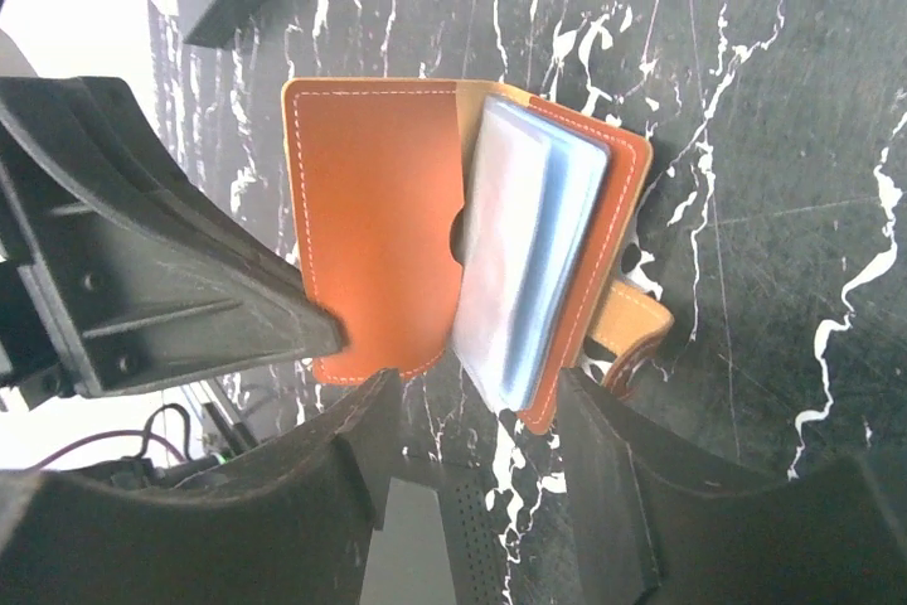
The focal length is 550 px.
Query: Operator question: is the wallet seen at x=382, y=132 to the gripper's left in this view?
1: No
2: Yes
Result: 2
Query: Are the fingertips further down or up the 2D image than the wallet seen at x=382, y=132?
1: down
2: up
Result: 1
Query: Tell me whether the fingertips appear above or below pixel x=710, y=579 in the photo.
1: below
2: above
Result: 2
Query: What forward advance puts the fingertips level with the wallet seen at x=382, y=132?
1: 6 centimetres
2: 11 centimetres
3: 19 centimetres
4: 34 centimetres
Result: 1
